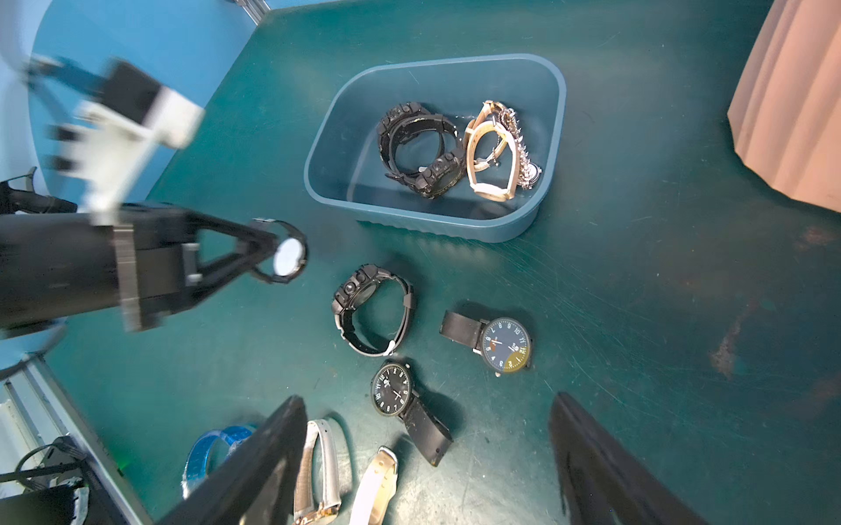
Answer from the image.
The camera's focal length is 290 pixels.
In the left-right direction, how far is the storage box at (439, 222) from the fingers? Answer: Right 1.5 cm
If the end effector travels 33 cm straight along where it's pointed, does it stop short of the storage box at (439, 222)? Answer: No
